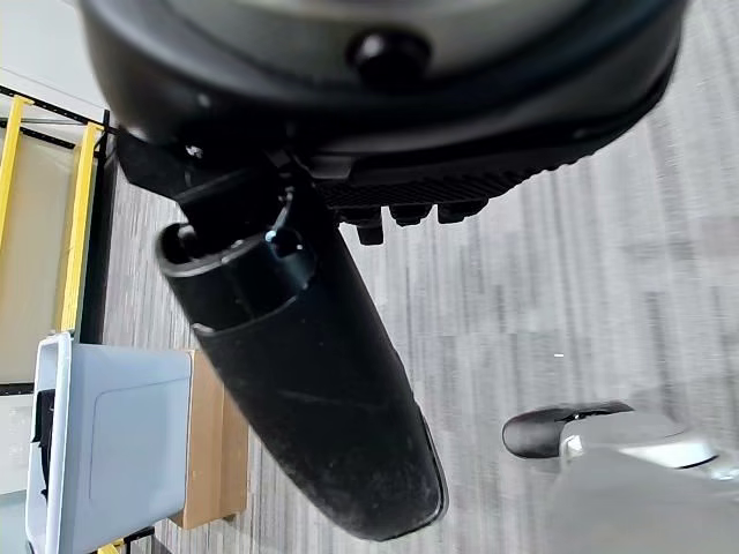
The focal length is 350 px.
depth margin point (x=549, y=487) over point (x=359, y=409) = 46.7 cm
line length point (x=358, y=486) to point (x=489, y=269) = 60.5 cm
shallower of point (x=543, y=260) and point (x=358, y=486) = point (x=358, y=486)
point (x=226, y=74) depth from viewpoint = 4.4 cm
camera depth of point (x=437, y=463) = 8.1 cm
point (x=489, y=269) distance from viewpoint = 62.6 cm
